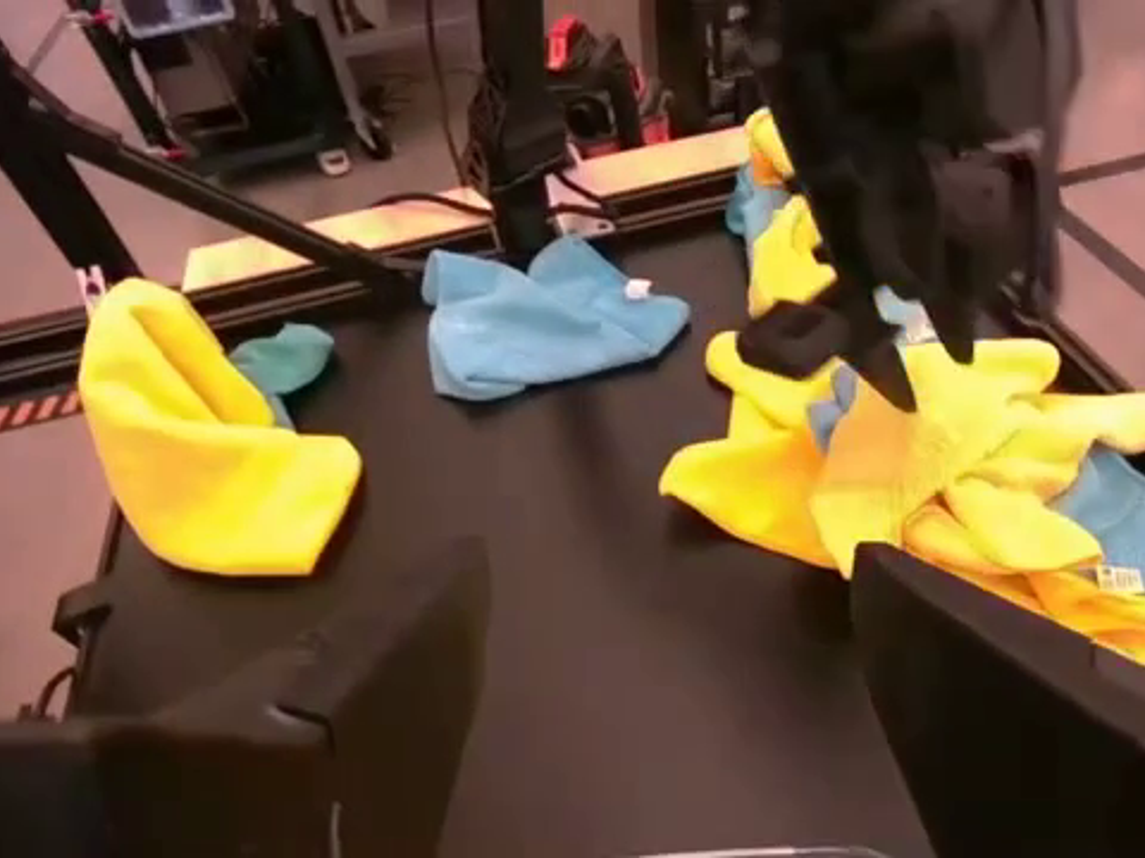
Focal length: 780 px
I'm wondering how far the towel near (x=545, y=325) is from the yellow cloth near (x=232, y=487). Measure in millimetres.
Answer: 271 mm
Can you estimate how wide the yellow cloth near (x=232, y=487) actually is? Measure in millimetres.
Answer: 123 mm
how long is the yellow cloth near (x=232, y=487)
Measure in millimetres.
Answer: 201 mm
